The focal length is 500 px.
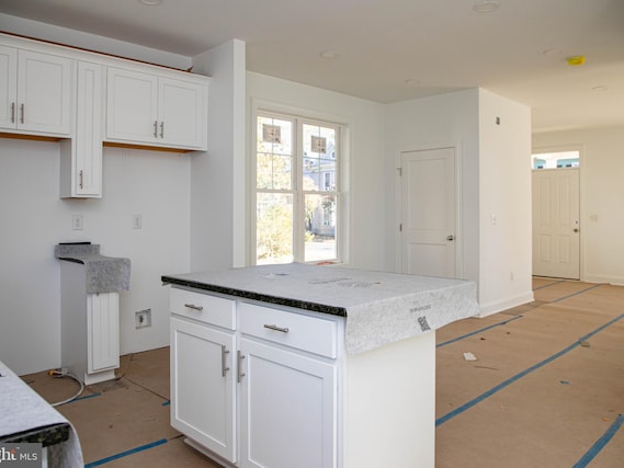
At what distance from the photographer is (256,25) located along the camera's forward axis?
151 inches

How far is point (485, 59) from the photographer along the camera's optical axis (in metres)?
4.65

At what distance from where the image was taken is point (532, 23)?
3.77 m

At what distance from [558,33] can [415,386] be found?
332cm

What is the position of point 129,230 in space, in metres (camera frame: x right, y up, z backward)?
(-1.56, 0.03, -4.29)

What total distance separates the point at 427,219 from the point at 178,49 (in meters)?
3.52

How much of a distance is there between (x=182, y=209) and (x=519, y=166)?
440 cm

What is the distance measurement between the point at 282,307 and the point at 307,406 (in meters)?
0.38

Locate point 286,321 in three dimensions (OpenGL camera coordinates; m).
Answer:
(-0.10, -0.34, -1.94)

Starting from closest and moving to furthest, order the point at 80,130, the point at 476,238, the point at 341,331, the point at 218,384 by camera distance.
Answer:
the point at 341,331 → the point at 218,384 → the point at 80,130 → the point at 476,238

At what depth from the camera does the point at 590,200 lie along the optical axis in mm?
8453

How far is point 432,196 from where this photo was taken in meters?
6.18

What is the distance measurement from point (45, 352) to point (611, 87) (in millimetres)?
6312

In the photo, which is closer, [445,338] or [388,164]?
[445,338]

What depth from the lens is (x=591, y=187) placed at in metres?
8.43

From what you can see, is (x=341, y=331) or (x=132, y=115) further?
(x=132, y=115)

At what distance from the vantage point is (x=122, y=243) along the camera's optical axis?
424 centimetres

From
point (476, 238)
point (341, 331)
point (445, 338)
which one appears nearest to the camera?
point (341, 331)

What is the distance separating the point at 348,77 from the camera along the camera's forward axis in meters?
5.25

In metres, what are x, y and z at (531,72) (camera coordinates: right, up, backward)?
(2.24, 1.65, -5.08)

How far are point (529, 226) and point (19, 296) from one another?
5961mm

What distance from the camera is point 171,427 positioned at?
2824 millimetres
